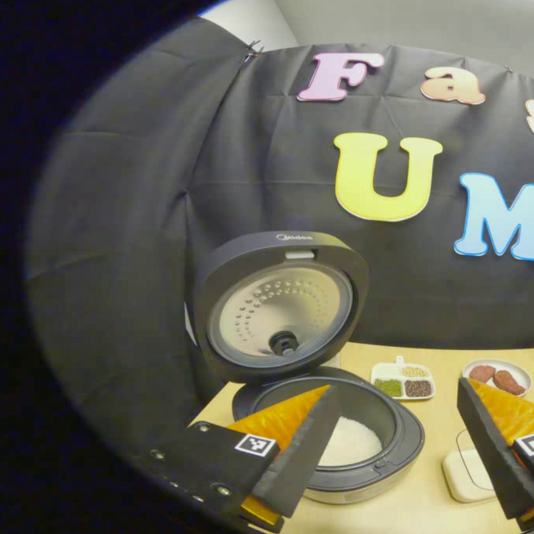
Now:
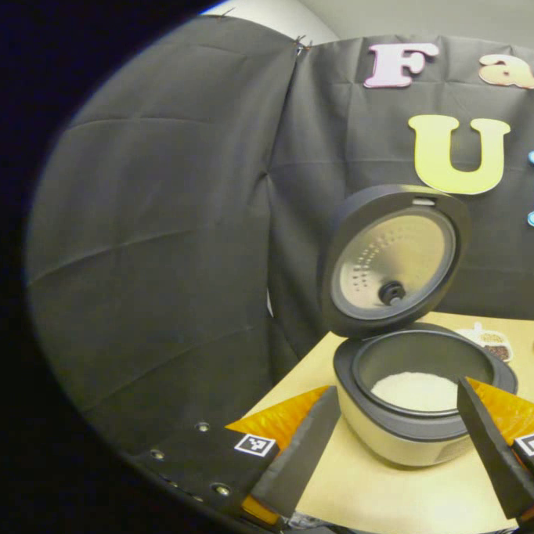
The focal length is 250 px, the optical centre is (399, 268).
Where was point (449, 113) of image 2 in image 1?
[378, 131]
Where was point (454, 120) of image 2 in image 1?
[383, 139]
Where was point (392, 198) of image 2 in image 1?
[262, 253]
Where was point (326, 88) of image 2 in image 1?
[259, 100]
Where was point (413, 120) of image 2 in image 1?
[339, 139]
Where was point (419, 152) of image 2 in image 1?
[341, 174]
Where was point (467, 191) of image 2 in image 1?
[389, 218]
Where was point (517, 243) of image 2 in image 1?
[442, 271]
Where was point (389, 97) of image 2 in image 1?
[320, 112]
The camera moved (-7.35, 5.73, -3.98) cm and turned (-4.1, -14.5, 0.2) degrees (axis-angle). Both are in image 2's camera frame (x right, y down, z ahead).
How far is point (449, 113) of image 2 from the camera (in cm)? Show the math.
In image 1: (378, 131)
Lens distortion: too large to triangulate
Depth ≈ 74.5 cm
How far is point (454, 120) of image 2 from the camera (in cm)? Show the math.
In image 1: (383, 139)
Lens distortion: too large to triangulate
Depth ≈ 74.7 cm
